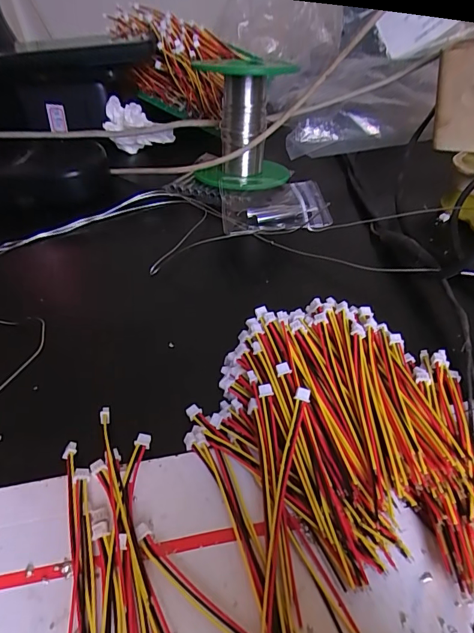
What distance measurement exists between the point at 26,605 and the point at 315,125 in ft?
0.988

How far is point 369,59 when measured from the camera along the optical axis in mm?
333

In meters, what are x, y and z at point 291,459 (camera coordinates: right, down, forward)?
(0.018, 0.047, 0.140)

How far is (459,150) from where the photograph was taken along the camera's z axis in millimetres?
252

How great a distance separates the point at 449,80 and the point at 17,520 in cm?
29.5

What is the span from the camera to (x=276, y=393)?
0.155 metres

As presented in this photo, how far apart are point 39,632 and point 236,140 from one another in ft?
0.860

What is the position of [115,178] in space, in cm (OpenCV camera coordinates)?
(-9.3, -10.6, 32.2)

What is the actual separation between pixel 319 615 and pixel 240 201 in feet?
0.748

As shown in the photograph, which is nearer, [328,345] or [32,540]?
[32,540]

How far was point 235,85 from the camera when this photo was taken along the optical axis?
0.833ft

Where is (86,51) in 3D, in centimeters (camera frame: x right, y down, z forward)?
(-10.3, -18.2, 28.8)

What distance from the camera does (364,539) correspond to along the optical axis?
12.9 centimetres

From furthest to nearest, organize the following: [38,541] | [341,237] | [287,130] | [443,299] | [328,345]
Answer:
[287,130] > [341,237] > [443,299] > [328,345] > [38,541]

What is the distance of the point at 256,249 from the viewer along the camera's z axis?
0.271 m

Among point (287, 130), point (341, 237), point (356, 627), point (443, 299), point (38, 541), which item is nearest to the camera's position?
point (356, 627)

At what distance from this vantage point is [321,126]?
296mm

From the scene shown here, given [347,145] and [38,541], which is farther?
[347,145]

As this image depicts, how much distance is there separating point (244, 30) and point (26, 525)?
42.2 cm

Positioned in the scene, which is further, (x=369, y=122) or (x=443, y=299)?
(x=369, y=122)

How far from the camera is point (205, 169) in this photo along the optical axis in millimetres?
291

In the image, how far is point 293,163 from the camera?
308 mm

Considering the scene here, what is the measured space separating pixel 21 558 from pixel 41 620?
2.0 centimetres
